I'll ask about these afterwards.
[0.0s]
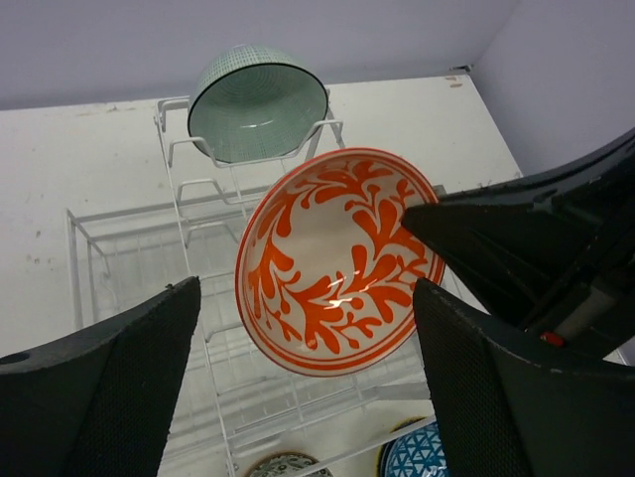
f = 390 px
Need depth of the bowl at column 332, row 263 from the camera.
Roughly 21.9 centimetres
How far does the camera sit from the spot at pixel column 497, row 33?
Roughly 75.9 centimetres
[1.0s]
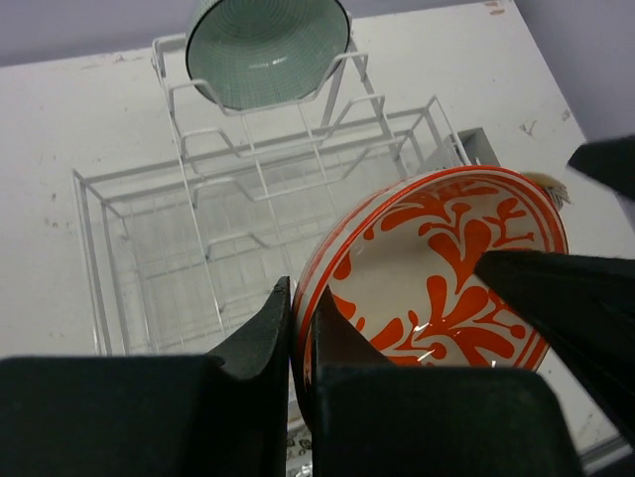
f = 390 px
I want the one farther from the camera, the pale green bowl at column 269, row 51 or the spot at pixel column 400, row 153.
The spot at pixel column 400, row 153
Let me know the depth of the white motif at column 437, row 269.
Roughly 17.8 centimetres
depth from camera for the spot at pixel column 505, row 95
Roughly 63.2 centimetres
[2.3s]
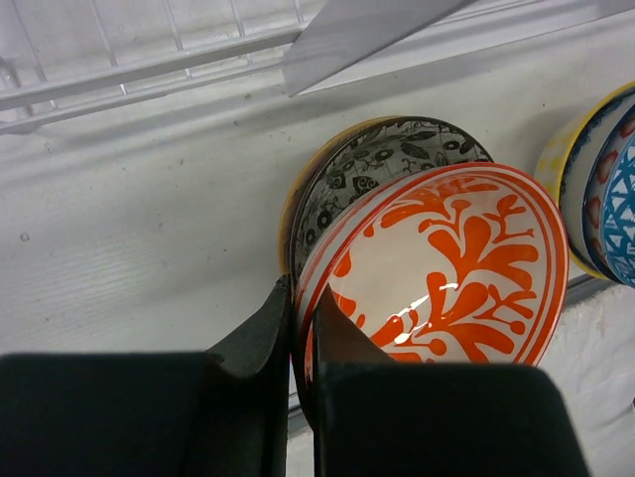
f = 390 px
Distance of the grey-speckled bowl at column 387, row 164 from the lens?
Roughly 15.5 centimetres
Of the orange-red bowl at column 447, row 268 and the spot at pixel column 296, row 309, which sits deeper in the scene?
The orange-red bowl at column 447, row 268
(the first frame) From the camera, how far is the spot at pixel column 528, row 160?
Roughly 76.4 centimetres
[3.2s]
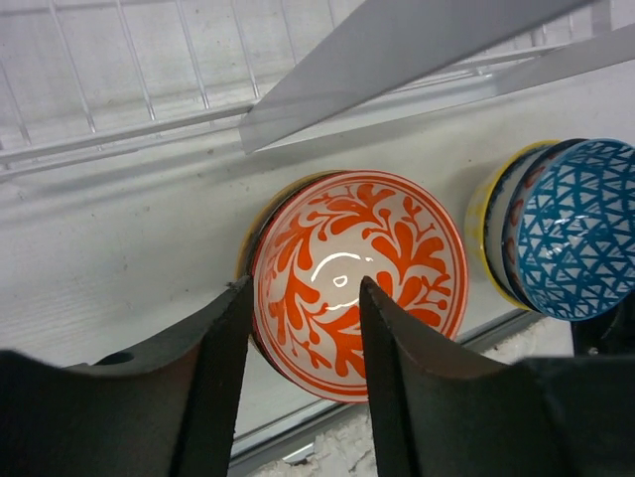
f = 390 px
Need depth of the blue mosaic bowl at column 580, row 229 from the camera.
Roughly 29.1 centimetres
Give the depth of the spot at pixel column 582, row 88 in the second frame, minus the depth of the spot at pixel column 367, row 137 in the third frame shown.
50.7 centimetres
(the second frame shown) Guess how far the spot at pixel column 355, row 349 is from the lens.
Roughly 8.3 centimetres
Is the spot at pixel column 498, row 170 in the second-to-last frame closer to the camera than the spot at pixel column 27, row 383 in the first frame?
No
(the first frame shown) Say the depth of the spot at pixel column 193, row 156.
Roughly 58.8 centimetres
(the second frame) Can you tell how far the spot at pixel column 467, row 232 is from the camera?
Roughly 16.6 centimetres
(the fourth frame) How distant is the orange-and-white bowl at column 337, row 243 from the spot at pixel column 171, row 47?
Roughly 14.8 centimetres
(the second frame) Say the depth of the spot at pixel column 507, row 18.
Roughly 68.0 centimetres
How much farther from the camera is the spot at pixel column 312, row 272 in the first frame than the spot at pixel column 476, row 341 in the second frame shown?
4.2 centimetres
